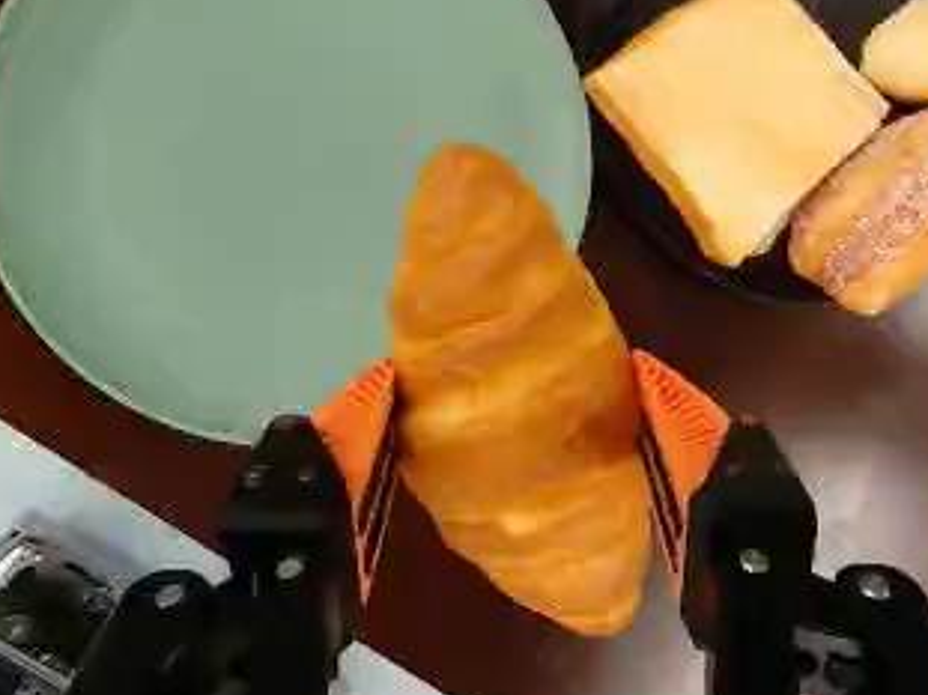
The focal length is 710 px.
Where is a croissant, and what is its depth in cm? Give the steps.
Position in the image: (505, 341)
Endpoints: (494, 154), (537, 609)
Apparent size = √((537 - 494)² + (609 - 154)²) = 457 px
Actual size ≈ 11.6 cm
Distance from the camera = focal length · actual size / apparent size = 710 · 11.6 / 457 = 18.0 cm
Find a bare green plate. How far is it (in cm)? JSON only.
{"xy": [222, 79], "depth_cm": 30.9}
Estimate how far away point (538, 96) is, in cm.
33.5
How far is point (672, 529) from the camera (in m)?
0.15
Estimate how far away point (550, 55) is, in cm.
33.4
